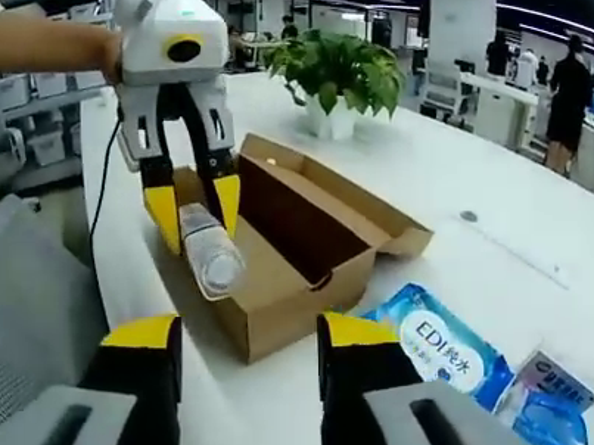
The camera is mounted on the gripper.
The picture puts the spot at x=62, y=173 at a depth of 1.91 m.
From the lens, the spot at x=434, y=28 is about 4.42 m away.
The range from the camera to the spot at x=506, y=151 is 0.88 m.
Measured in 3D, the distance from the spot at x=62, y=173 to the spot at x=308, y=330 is 2.47 m.
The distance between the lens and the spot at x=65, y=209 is 1.70 m.
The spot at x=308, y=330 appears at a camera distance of 0.32 m.
